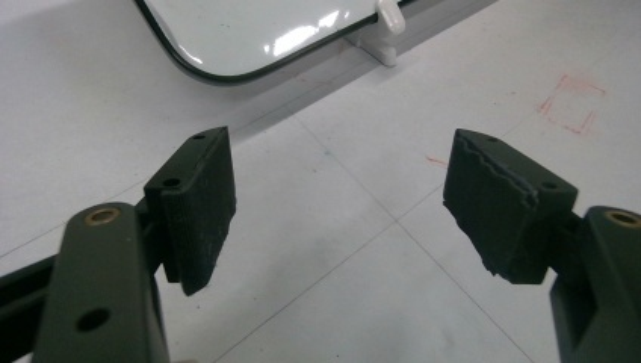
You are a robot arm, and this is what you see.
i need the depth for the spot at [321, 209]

15.6 centimeters

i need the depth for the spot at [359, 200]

15.8 centimeters

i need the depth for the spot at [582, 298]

6.7 centimeters

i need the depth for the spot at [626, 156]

17.2 centimeters

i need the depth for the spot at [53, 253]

14.4 centimeters

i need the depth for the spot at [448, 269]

14.0 centimeters

